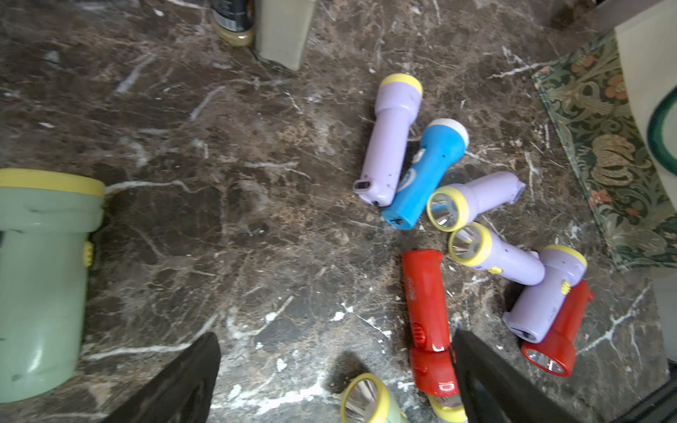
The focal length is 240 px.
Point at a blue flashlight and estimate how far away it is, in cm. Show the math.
Location: (445, 138)
Edge pixels: (389, 224), (457, 121)
Apparent span = √((457 − 389)² + (224 − 121)²) = 123 px
Real span ≈ 12.0 cm
Depth = focal length × real span / apparent span = 240 × 12.0 / 123 = 23.4 cm
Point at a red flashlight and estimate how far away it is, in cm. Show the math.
Location: (428, 356)
Edge pixels: (410, 325), (447, 321)
Apparent span = √((447 − 410)² + (325 − 321)²) = 37 px
Real span ≈ 3.4 cm
Depth = focal length × real span / apparent span = 240 × 3.4 / 37 = 22.1 cm
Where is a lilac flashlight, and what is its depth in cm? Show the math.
Location: (400, 90)
Edge pixels: (371, 134), (406, 144)
Apparent span = √((406 − 371)² + (144 − 134)²) = 36 px
Real span ≈ 3.6 cm
Depth = focal length × real span / apparent span = 240 × 3.6 / 36 = 24.0 cm
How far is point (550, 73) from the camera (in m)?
0.366
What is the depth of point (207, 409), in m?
0.086
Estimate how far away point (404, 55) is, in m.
0.291
